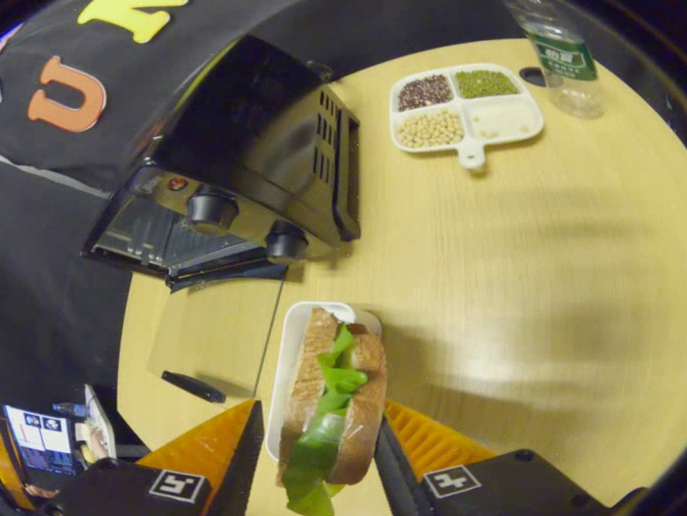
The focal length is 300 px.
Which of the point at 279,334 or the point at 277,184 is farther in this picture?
the point at 279,334

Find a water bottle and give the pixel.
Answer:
(557, 43)

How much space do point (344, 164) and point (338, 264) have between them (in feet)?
0.363

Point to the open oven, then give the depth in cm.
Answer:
(252, 162), 18.1 cm

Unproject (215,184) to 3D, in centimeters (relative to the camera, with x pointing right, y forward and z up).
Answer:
(-7.4, 15.8, 5.2)

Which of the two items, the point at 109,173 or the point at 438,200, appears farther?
the point at 109,173

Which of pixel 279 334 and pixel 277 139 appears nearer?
pixel 277 139

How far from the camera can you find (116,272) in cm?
101.7

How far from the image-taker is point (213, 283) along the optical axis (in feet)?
1.323

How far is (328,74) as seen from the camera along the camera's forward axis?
0.383 m

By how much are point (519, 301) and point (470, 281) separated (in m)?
0.041

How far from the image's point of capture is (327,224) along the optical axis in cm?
23.6

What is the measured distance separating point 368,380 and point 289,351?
13.2 cm

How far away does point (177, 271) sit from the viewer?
395 millimetres

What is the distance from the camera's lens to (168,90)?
468mm

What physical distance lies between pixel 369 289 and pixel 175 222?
36.5 cm

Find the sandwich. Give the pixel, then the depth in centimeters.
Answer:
(334, 399), 10.2 centimeters

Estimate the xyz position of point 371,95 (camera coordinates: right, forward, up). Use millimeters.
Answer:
(47, 343, 252)

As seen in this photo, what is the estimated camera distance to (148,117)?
0.515 metres

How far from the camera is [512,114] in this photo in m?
0.209

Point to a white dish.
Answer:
(290, 353)
